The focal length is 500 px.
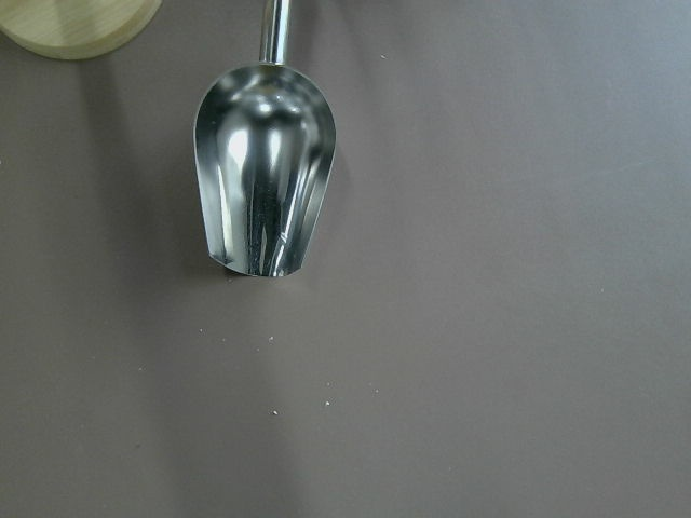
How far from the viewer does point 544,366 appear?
37.4 cm

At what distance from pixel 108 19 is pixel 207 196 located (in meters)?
0.16

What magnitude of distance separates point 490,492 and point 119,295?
316 mm

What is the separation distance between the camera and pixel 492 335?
0.38m

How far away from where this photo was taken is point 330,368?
0.38 meters

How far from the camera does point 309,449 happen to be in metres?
0.37

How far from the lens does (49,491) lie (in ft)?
1.23

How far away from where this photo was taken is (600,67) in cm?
37.8

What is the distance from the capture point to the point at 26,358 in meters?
0.38

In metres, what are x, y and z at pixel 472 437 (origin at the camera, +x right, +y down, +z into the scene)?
(0.094, 0.135, 0.373)

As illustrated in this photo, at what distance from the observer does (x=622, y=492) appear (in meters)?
0.37

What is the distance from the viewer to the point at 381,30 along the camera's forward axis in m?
0.38

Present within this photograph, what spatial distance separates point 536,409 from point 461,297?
10.0cm

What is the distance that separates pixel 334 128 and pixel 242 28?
4.60 inches

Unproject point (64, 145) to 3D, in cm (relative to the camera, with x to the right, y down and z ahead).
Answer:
(-21.6, -8.6, 38.1)

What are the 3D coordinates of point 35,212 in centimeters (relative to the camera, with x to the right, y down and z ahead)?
(-23.8, -3.5, 38.0)

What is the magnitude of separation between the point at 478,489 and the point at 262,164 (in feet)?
0.94

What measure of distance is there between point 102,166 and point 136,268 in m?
0.08
